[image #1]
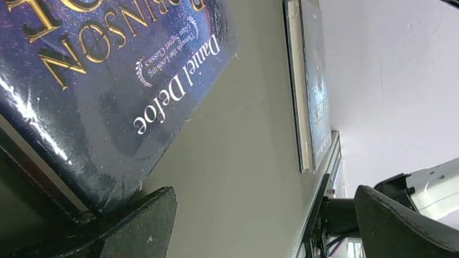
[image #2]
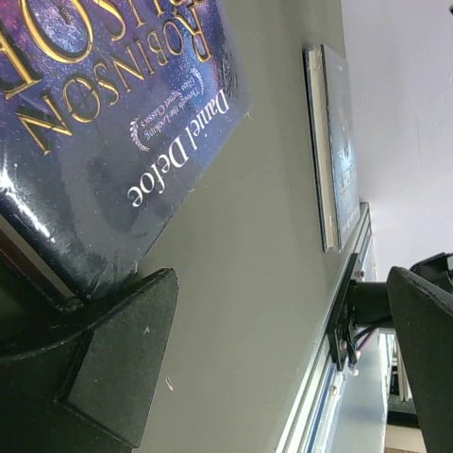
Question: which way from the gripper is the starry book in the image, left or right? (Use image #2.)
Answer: left

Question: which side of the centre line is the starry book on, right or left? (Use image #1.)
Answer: left

